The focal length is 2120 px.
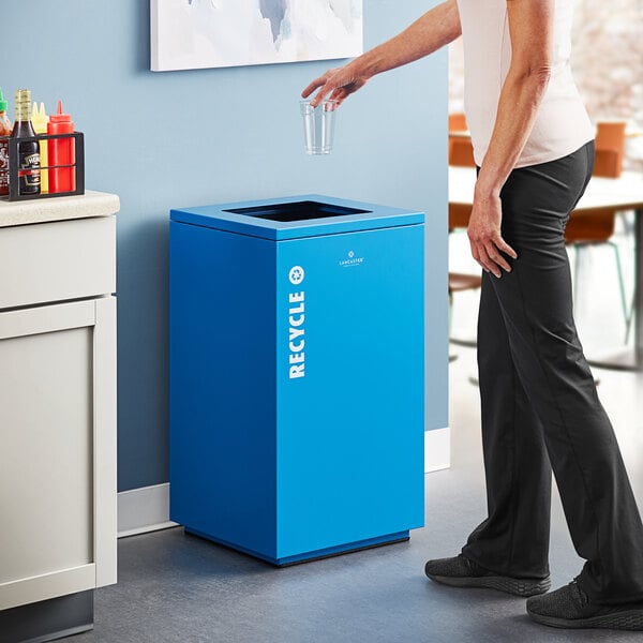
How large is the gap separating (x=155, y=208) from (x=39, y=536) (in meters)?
1.31

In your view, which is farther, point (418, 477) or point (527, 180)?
point (418, 477)

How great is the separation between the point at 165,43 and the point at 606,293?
554 centimetres

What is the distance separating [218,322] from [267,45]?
32.8 inches

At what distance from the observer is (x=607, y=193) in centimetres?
859

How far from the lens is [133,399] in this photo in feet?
18.4

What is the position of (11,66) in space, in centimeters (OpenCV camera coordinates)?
(-74, -61, 509)

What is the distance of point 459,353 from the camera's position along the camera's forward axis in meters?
8.88

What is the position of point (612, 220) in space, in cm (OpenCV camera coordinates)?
(120, -42, 877)

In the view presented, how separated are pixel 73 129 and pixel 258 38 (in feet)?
3.60

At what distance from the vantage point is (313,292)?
510cm

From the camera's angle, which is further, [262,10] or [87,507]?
[262,10]

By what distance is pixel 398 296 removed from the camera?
5366 mm

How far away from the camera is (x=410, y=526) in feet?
18.3

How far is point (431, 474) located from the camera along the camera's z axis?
648 cm

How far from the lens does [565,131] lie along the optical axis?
4.52 m

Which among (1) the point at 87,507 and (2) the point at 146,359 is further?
(2) the point at 146,359

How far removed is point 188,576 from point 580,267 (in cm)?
613

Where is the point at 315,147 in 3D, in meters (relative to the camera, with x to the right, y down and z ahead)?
(-0.02, -0.44, 5.41)

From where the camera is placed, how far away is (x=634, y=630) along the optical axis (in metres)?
4.67

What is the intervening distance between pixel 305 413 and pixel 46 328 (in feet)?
3.18
